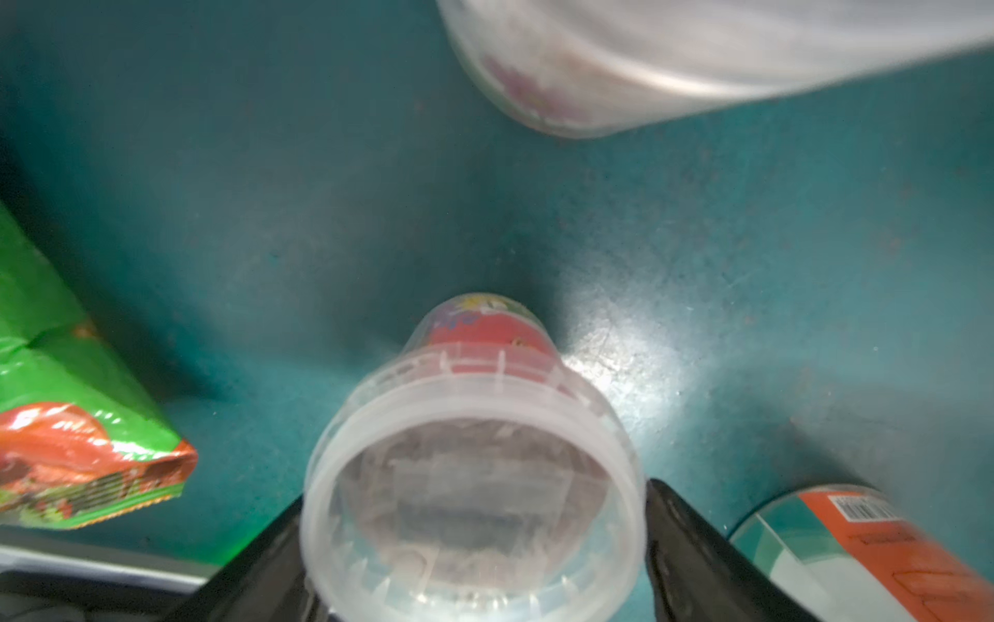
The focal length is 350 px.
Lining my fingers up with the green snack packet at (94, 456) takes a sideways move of 12 cm left.
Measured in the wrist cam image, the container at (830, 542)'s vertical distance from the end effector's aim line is 5 cm down.
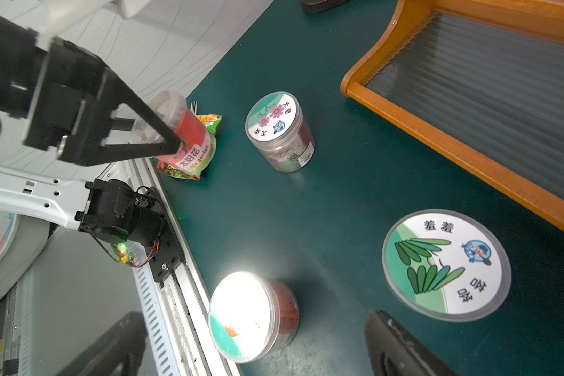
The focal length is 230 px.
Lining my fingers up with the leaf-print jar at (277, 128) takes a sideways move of 3 cm right.
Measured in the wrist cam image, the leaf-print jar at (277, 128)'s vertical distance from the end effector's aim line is 2 cm up.
